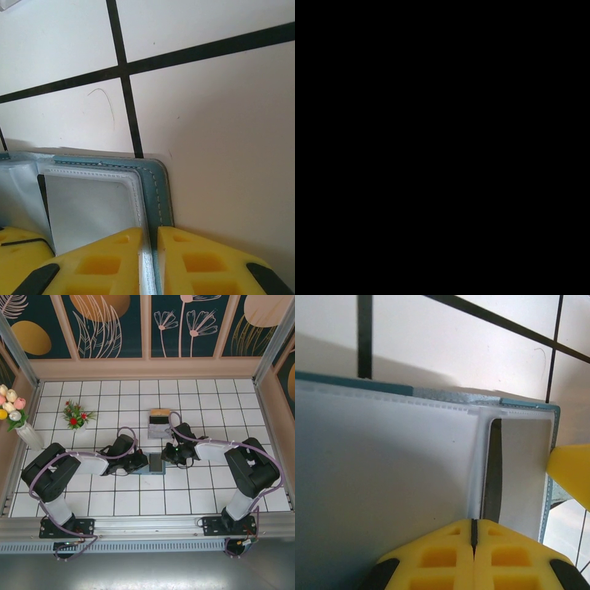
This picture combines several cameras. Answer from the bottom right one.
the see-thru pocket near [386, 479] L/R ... left
